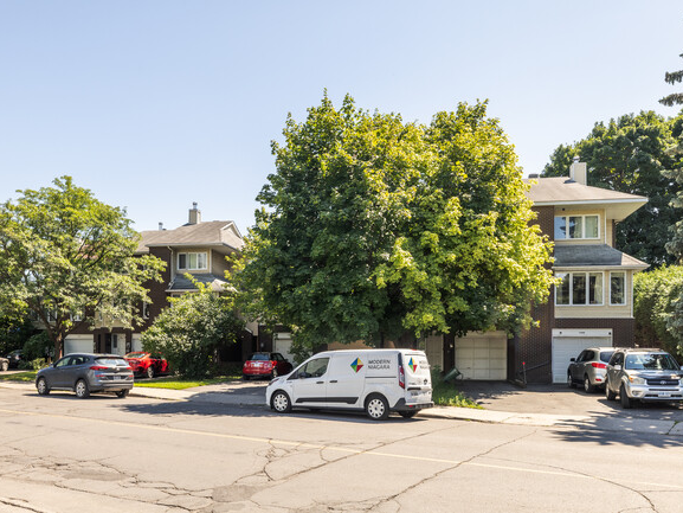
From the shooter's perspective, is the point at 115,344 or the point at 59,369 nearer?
the point at 59,369

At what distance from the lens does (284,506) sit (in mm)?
7537

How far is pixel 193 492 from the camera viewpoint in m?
8.29

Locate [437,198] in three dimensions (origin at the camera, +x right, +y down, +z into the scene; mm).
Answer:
(3335, -2021, 20824)

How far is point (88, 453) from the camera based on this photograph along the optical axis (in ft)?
36.7

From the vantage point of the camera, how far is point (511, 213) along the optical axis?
21829 millimetres

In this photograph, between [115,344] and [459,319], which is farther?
[115,344]

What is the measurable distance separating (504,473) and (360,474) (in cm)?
225

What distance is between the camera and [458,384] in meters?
27.3

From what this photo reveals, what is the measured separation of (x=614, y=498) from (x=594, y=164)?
48422 mm

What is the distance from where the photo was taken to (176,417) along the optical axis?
16421mm

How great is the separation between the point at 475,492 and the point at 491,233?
13211 mm

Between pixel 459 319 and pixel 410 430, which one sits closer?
pixel 410 430

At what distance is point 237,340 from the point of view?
36019 millimetres

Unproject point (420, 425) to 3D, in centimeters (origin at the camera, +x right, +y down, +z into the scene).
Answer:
(200, 427, 1506)

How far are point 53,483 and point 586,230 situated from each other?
28478 millimetres

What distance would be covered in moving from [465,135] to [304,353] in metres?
14.2

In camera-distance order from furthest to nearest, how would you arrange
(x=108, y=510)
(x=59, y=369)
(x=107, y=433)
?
(x=59, y=369), (x=107, y=433), (x=108, y=510)

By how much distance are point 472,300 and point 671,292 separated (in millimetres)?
10619

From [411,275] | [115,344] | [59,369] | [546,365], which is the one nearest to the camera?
[411,275]

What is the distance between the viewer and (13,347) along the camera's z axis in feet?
149

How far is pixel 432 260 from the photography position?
1999 centimetres

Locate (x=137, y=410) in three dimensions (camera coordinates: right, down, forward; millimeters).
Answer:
(-6262, 4732, 18123)
